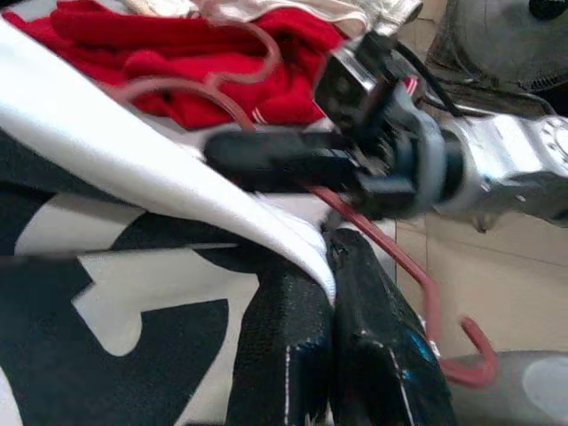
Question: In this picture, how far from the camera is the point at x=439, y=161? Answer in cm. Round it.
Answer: 19 cm

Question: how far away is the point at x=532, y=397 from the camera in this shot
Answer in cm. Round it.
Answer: 31 cm

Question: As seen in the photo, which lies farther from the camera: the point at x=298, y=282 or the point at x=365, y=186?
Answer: the point at x=365, y=186

